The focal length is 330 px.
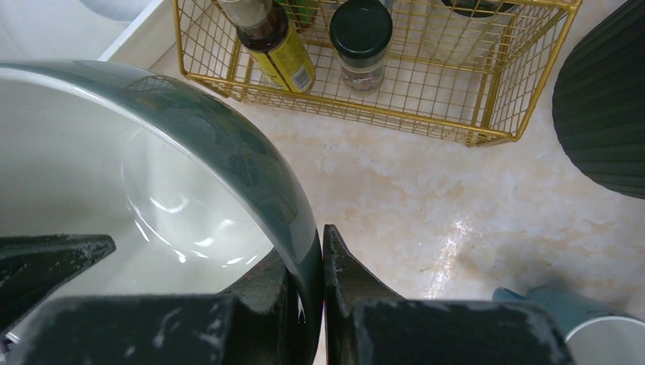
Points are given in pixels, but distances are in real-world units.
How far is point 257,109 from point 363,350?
365mm

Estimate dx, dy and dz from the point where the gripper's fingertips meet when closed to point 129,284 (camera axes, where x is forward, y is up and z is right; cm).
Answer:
(2.2, -3.2, -9.7)

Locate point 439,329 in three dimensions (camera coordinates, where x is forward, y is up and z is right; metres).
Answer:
(0.032, -0.014, 0.011)

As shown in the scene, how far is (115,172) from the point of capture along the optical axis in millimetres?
160

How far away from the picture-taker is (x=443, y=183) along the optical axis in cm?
34.3

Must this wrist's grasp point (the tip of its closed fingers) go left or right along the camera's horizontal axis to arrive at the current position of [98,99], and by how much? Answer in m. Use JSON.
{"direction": "left", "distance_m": 0.048}

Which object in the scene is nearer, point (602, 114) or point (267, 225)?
point (267, 225)

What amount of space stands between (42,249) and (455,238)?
329 mm

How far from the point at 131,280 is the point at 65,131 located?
8.1 centimetres

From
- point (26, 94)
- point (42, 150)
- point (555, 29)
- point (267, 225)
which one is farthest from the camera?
point (555, 29)

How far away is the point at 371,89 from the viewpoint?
0.995ft

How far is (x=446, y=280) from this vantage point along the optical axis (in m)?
0.345

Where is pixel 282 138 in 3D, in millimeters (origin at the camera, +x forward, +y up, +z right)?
(369, 51, -45)

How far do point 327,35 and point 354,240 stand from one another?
223 millimetres

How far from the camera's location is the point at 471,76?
333 millimetres

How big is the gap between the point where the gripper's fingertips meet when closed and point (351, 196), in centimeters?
21.3

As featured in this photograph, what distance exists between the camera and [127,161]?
0.517ft

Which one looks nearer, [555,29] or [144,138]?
[144,138]

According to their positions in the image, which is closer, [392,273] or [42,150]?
[42,150]

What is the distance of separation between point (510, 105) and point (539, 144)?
1.97 inches

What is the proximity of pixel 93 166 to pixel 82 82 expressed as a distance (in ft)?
0.307

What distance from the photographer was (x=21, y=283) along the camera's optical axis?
131 mm

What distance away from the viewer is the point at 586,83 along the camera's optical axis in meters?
0.263

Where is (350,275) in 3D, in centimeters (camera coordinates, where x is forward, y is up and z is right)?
(8.7, -2.4, 0.7)

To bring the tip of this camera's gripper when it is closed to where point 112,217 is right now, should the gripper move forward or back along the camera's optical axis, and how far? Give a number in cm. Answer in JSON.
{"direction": "forward", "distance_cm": 1.9}

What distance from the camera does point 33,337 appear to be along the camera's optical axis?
3.2 centimetres

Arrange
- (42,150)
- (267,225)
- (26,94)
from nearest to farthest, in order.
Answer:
(267,225)
(26,94)
(42,150)
